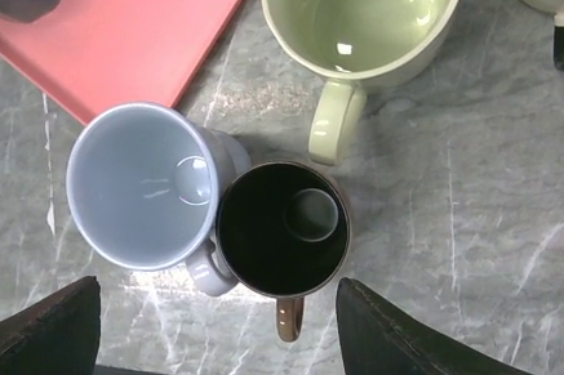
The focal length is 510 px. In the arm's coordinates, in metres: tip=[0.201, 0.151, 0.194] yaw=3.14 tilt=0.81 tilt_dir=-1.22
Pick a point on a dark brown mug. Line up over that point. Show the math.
Dark brown mug: at (284, 218)
Spot straight below the gripper: (329, 224)
Error right in the picture: about -0.028 m
Error up in the picture: about 0.003 m
Picture right, in the arm's axes = (cos(yaw), sin(yaw)) = (cos(3.14), sin(3.14)) = (-1.000, 0.002)
Picture up, in the arm's axes = (-sin(yaw), cos(yaw)) = (-0.002, -1.000)
Move = error right * picture right + error up * picture up = -0.028 * (-1.000, 0.002) + 0.003 * (-0.002, -1.000) = (0.028, -0.003) m
New position = tip + move = (0.201, 0.151) + (0.028, -0.003) = (0.229, 0.148) m
Length of the move = sqrt(0.028^2 + (-0.003)^2) = 0.028 m
Already lined up (within 0.02 m)? 0.028 >= 0.02, so no
